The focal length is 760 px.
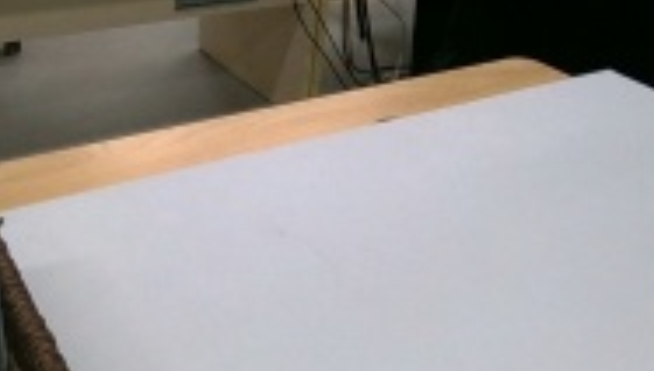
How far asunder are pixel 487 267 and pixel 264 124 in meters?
0.247

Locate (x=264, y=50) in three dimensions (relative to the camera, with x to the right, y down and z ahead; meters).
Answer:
(-0.172, -0.361, 2.035)

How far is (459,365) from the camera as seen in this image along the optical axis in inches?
15.10

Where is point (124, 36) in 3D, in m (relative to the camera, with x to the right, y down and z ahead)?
(-0.645, -0.471, 2.366)

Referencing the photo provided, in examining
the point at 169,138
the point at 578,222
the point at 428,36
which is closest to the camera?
the point at 578,222

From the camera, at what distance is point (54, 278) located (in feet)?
1.327

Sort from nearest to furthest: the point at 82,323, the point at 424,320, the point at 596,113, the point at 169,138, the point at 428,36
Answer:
the point at 82,323
the point at 424,320
the point at 169,138
the point at 596,113
the point at 428,36

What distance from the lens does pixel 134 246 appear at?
43.8 cm

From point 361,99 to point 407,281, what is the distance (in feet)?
0.937

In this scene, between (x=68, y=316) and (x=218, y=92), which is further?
(x=218, y=92)

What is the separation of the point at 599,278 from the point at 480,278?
73 millimetres

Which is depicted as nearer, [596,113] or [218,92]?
[596,113]

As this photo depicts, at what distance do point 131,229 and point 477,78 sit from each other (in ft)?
1.395

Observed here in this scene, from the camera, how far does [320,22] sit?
1846 millimetres

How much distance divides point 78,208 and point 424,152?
25.7cm

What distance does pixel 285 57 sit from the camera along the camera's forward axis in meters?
1.965

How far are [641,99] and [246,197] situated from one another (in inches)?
16.01

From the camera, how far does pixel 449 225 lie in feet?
1.623

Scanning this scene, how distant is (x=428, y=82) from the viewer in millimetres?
742

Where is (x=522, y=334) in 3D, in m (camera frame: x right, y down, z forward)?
(0.103, 0.079, 0.410)

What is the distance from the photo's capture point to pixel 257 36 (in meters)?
2.038

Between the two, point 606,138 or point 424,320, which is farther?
point 606,138

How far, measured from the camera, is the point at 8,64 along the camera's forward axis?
6.871 feet
